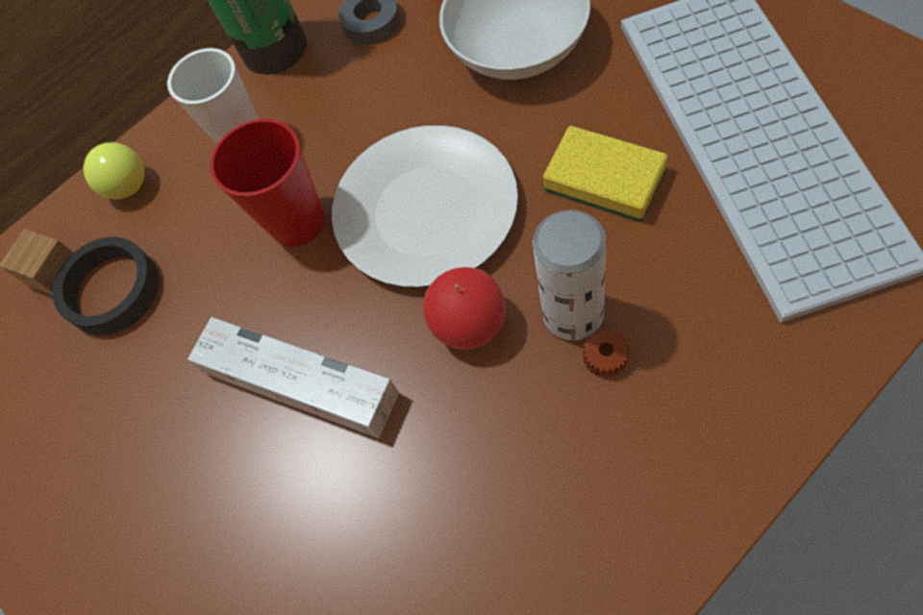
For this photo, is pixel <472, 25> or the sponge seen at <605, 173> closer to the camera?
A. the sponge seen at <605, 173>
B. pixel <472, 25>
A. the sponge seen at <605, 173>
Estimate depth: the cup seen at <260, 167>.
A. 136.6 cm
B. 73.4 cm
B. 73.4 cm
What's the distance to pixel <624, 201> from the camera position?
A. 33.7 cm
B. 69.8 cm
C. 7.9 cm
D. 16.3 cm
B. 69.8 cm
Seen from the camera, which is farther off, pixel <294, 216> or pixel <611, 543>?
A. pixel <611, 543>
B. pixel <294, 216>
B. pixel <294, 216>
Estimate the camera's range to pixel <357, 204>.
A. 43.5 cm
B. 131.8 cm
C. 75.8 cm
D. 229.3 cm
C. 75.8 cm
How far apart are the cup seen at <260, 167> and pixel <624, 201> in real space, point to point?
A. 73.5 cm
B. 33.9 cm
B. 33.9 cm
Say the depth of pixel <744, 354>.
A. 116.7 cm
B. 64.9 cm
B. 64.9 cm
